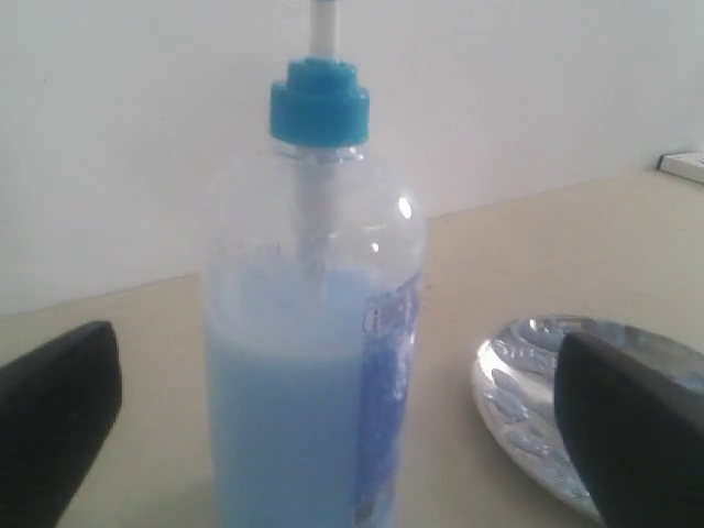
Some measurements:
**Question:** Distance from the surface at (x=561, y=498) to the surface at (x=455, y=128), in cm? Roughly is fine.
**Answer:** approx 44 cm

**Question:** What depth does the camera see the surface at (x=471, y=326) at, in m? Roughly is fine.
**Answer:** Close to 0.45 m.

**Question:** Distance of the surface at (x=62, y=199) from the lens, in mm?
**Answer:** It's 416 mm away.

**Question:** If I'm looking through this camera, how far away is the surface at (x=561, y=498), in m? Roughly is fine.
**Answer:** Estimated at 0.29 m.

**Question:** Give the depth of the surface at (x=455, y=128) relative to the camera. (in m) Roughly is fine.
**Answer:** I'd estimate 0.64 m.

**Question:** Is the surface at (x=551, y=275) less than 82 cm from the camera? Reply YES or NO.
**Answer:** YES

